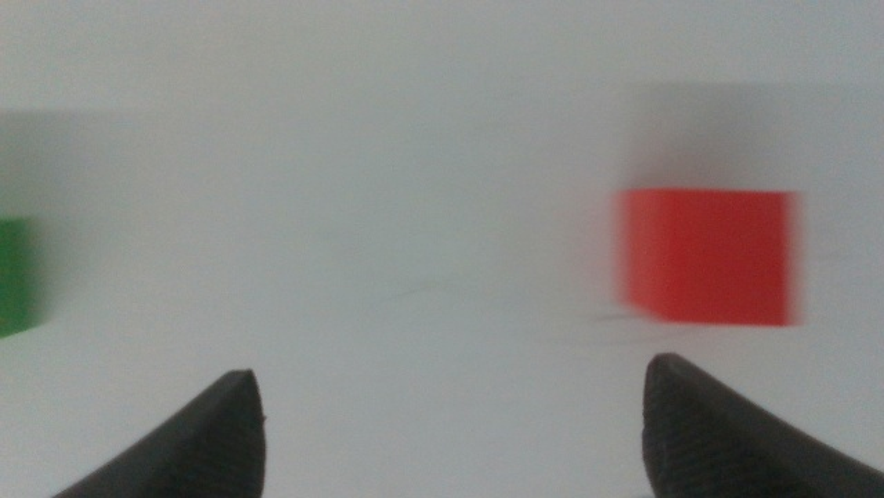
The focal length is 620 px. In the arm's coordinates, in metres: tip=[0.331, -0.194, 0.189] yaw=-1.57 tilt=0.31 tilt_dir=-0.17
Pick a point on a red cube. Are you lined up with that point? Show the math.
Red cube: pixel (707, 237)
Going straight down, the gripper lands at: (435, 300)
Gap right in the picture ≈ 0.087 m
Gap up in the picture ≈ 0.027 m
Picture right, in the arm's axes = (cos(yaw), sin(yaw)) = (cos(-1.57), sin(-1.57)) = (0.001, -1.000)
Picture up, in the arm's axes = (-sin(yaw), cos(yaw)) = (1.000, 0.001)
Move = gap right × picture right + gap up × picture up = 0.087 × (0.001, -1.000) + 0.027 × (1.000, 0.001) = (0.027, -0.087) m
New position = tip + move = (0.331, -0.194) + (0.027, -0.087) = (0.358, -0.281) m
Length of the move = √(0.027² + (-0.087)²) = 0.091 m
Lined up (within 0.02 m)? 0.091 ≥ 0.02, so no
